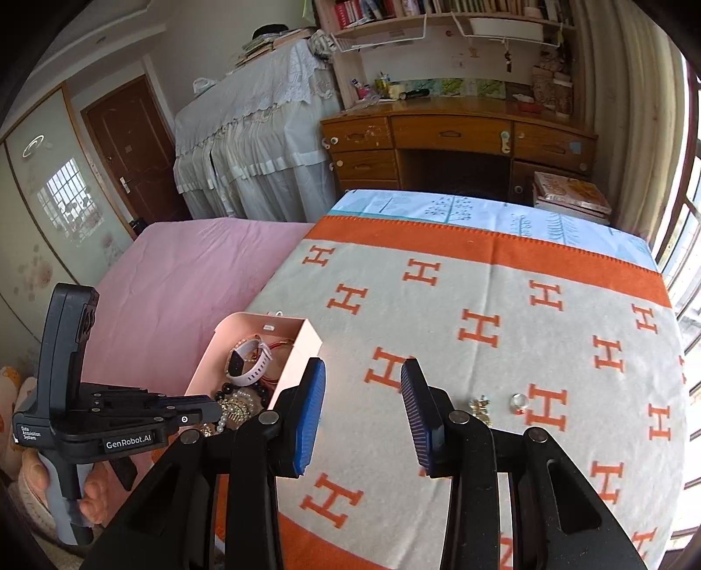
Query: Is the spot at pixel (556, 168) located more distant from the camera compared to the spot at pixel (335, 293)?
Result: Yes
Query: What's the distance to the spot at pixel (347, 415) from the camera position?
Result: Approximately 25.4 cm
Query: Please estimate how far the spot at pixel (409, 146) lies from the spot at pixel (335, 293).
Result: Approximately 92.1 cm
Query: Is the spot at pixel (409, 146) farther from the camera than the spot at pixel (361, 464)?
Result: Yes
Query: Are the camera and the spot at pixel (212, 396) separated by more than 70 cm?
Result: No
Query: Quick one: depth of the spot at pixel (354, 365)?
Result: Approximately 29.1 cm
